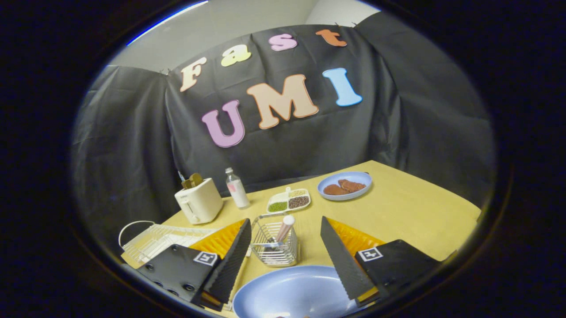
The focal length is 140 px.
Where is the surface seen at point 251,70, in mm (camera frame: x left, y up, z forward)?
(238, 727, 755)

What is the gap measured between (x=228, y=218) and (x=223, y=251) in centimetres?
50.2

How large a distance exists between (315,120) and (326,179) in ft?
1.420

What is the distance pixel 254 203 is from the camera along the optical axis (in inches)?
24.39

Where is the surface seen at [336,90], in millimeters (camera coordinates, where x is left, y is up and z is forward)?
(-305, 522, 747)

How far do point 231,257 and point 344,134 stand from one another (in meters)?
0.864

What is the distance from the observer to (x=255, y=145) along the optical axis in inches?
35.00

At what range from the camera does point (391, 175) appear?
0.493 m

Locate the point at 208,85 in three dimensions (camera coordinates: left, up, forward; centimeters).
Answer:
(57.0, 66.1, 77.9)

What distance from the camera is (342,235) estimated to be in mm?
101

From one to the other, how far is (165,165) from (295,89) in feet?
3.530

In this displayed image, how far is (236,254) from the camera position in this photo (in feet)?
0.273

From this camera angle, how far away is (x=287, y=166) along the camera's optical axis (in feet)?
3.000

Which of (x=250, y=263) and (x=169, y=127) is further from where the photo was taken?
(x=169, y=127)

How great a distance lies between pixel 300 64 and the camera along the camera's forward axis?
0.733 meters

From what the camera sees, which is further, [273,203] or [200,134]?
[200,134]

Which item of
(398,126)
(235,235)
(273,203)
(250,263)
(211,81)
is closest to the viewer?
(235,235)

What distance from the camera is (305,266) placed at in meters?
0.196

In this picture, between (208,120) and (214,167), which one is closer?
(208,120)

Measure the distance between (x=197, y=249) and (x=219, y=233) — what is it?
3.1 centimetres

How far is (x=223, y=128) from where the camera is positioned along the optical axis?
0.865 meters

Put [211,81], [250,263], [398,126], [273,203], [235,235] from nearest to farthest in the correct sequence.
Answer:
[235,235] < [250,263] < [273,203] < [398,126] < [211,81]

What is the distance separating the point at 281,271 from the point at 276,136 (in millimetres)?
795
